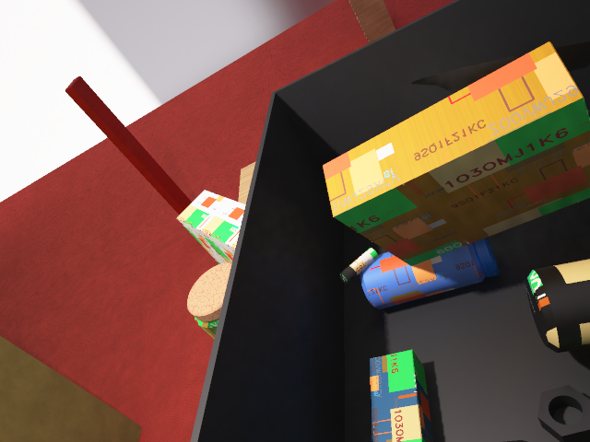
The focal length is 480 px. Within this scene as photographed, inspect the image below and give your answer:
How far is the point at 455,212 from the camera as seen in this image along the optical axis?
433 mm

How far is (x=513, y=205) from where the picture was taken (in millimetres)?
437

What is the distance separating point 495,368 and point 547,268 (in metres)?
0.121

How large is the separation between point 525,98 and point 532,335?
24.6 cm

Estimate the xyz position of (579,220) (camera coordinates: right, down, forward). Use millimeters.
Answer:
(316, -1, 530)

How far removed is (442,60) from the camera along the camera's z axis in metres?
0.609

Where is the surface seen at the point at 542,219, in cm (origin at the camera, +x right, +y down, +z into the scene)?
(28.8, -0.2, 55.5)

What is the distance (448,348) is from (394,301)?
7.8 centimetres

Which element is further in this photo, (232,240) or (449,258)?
(232,240)

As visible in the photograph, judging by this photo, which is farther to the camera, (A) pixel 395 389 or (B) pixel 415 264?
(B) pixel 415 264

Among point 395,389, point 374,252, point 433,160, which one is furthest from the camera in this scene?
point 374,252

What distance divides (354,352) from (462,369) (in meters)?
0.128

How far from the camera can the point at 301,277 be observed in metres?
0.530

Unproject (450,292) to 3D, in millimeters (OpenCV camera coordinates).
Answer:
(179, 83, 550)

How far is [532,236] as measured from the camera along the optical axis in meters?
0.547

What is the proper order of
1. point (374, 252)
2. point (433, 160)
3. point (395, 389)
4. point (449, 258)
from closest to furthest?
point (433, 160)
point (395, 389)
point (449, 258)
point (374, 252)

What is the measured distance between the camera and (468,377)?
470 mm

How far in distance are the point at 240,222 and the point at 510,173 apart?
1.079ft

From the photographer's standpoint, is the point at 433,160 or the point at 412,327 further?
the point at 412,327

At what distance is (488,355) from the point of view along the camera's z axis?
1.559 ft

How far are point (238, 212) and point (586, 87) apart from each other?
482mm

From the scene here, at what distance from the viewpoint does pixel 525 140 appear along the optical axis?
0.351m

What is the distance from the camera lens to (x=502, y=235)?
56.9cm
